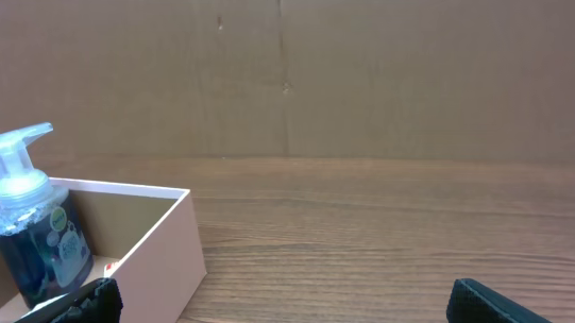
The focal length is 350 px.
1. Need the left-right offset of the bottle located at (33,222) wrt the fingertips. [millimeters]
Left 221mm.
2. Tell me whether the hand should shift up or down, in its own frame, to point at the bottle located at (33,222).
Down.
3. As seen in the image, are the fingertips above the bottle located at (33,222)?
No.
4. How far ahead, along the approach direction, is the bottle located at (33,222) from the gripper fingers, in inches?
About 7in.
